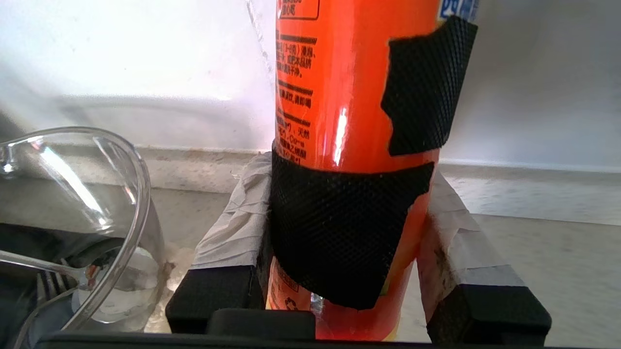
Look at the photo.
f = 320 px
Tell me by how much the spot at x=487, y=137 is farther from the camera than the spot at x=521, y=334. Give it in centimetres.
approx. 15.7 centimeters

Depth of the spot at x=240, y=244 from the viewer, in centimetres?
approx. 9.1 centimeters

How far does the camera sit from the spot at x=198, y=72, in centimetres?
approx. 23.0 centimeters

